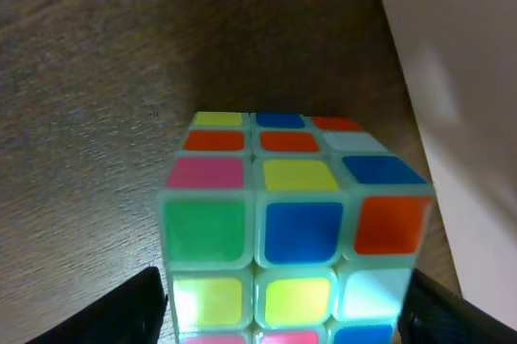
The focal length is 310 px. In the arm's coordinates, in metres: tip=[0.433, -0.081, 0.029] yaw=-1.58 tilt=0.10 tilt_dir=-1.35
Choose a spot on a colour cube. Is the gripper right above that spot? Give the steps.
Colour cube: at (294, 206)
Spot straight below the gripper: (278, 282)
Gap right in the picture ~ 0.001 m
Gap up in the picture ~ 0.039 m
Picture right, in the arm's axes = (cos(yaw), sin(yaw)) = (cos(-1.58), sin(-1.58)) = (-0.009, -1.000)
Picture up, in the arm's axes = (-sin(yaw), cos(yaw)) = (1.000, -0.009)
Move = gap right * picture right + gap up * picture up = 0.001 * (-0.009, -1.000) + 0.039 * (1.000, -0.009) = (0.039, -0.001) m
Target = tip + move = (0.433, -0.081) + (0.039, -0.001) = (0.472, -0.082) m
Length of the move = sqrt(0.039**2 + (-0.001)**2) = 0.039 m
Lined up (within 0.02 m)? 0.039 >= 0.02, so no
